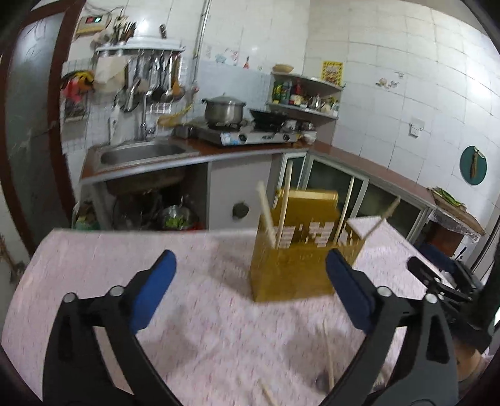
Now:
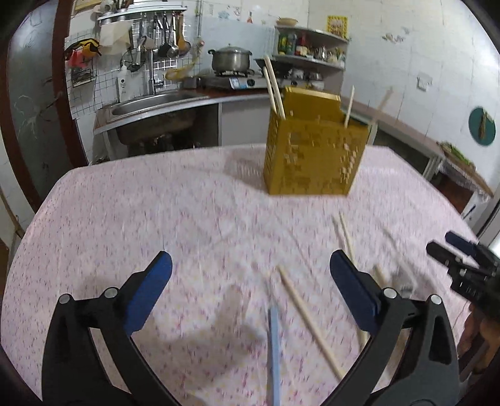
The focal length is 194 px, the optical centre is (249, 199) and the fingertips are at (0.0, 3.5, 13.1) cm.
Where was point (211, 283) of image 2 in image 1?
[199, 393]
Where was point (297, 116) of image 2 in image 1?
[289, 231]
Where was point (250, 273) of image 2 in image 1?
[234, 388]
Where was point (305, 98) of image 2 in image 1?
[299, 202]
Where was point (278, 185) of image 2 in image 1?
[265, 294]
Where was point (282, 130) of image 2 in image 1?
[270, 257]
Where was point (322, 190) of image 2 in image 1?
[309, 294]
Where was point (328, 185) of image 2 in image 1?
[315, 291]
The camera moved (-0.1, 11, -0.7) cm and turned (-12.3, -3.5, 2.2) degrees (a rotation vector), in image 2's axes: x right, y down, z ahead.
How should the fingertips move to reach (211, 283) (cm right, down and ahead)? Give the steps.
In image 1: (199, 393)
Lens distortion: too large to triangulate
Estimated depth ≈ 19.0 cm
Right of the camera ≈ -4.1 cm
Down from the camera ≈ 9.0 cm
Offset = (right, down, depth) - fingertips = (-4.1, 9.0, 19.0) - (0.0, 3.5, 13.1) = (-4.1, 5.5, 5.9) cm
Would the fingertips close on that exact spot? no
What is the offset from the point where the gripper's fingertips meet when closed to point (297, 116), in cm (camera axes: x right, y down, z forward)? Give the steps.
In image 1: (289, 231)
Lens distortion: too large to triangulate
Estimated depth ≈ 30.1 cm
Right of the camera ≈ 8.2 cm
Down from the camera ≈ -14.0 cm
Offset = (right, down, depth) - fingertips = (8.2, -14.0, 30.1) - (0.0, 3.5, 13.1) = (8.2, -17.5, 17.0) cm
Would the fingertips close on that exact spot? no
